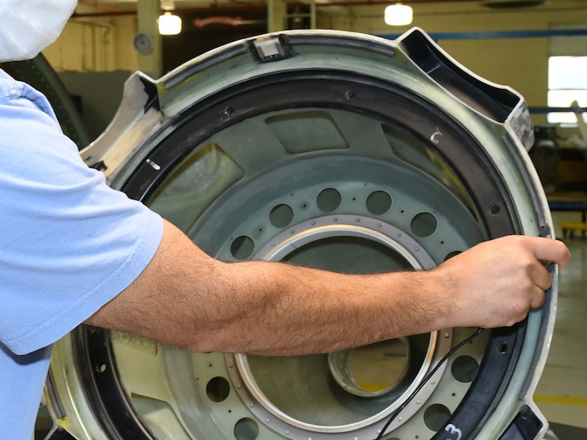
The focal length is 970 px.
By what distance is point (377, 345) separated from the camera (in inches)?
81.3

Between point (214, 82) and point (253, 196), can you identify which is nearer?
point (214, 82)

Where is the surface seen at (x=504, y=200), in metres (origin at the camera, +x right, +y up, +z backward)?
(0.31, 0.03, -1.44)

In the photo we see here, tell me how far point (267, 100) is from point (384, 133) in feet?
1.05

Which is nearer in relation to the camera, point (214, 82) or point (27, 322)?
point (27, 322)

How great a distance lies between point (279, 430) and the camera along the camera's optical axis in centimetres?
177

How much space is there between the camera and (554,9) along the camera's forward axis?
16.5 m

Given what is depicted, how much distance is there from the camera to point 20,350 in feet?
3.25

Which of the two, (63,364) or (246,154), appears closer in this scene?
(63,364)

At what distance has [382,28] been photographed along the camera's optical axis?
680 inches

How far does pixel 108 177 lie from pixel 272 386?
0.57m

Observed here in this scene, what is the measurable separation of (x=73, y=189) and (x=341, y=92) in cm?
64

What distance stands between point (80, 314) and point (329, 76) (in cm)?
67

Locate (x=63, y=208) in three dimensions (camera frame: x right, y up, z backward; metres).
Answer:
(-0.23, 0.01, -0.95)

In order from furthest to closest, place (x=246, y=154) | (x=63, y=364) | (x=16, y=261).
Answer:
(x=246, y=154), (x=63, y=364), (x=16, y=261)

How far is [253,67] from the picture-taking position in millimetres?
1534

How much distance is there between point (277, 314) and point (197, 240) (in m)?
0.72

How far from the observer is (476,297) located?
1299 mm

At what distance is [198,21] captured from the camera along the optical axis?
12123 mm

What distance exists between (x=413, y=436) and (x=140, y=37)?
642cm

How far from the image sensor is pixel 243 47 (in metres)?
1.50

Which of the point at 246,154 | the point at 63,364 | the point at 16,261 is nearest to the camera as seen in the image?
the point at 16,261

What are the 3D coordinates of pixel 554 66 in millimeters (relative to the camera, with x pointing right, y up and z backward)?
(4267, 2519, -16354)
